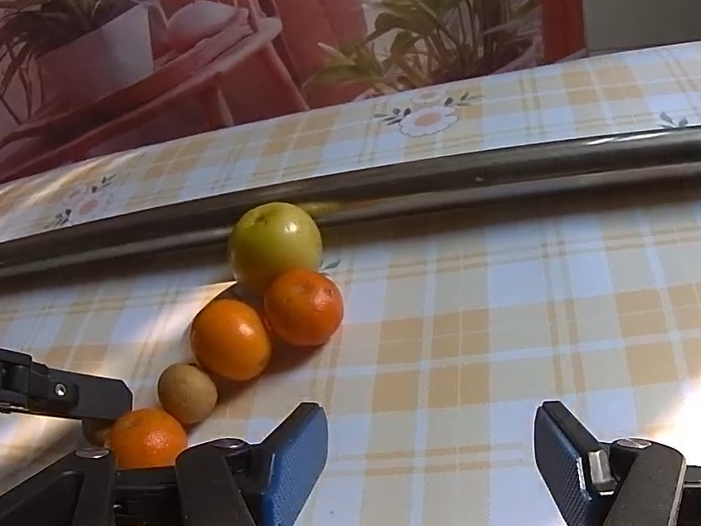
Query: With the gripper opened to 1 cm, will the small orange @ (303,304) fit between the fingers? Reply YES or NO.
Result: NO.
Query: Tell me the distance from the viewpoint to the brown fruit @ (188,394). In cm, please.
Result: 25.1 cm.
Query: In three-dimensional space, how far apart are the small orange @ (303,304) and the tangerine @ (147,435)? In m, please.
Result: 0.089 m.
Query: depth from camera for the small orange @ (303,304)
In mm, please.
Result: 266 mm.
